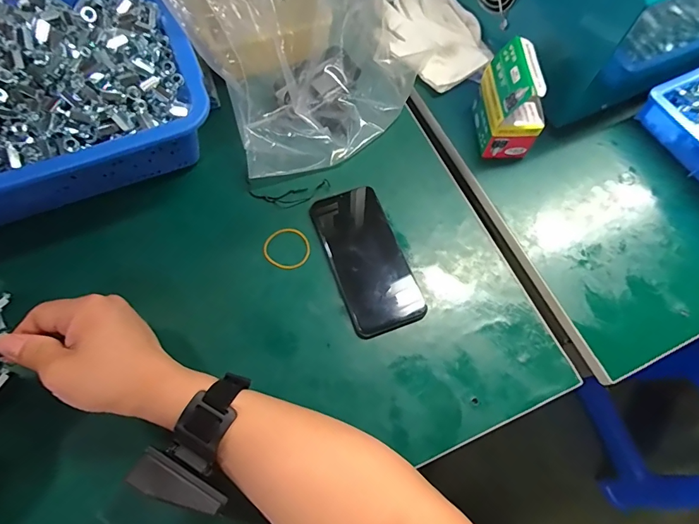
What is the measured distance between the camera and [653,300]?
423 millimetres

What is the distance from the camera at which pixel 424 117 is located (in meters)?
0.490

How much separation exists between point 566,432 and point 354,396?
2.834ft

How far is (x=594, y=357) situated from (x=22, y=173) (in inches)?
21.20

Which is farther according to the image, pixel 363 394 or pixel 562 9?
pixel 562 9

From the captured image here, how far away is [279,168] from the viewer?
45.3 centimetres

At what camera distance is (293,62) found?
45.5 centimetres

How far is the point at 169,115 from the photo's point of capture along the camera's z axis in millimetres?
388

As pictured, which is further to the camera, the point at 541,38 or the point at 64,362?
the point at 541,38

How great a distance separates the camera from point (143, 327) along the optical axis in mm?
338

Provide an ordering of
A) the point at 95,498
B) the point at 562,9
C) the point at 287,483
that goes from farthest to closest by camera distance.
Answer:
the point at 562,9
the point at 95,498
the point at 287,483

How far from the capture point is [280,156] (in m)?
0.446

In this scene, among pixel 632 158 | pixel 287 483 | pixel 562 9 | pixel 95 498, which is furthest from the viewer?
pixel 632 158

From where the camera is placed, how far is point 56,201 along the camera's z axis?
423 mm

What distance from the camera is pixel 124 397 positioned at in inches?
11.86

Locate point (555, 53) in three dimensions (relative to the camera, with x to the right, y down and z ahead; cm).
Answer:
(23.4, -23.7, 47.1)

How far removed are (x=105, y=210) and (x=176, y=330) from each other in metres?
0.159

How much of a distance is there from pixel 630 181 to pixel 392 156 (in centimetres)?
27.6

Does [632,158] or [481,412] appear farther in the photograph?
[632,158]

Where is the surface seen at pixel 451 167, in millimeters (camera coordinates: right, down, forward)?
(116, -107, 472)

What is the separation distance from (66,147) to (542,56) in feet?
1.650

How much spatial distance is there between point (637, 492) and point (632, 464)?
0.056 m

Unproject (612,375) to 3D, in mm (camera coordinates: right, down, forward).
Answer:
(247, 107, 391)
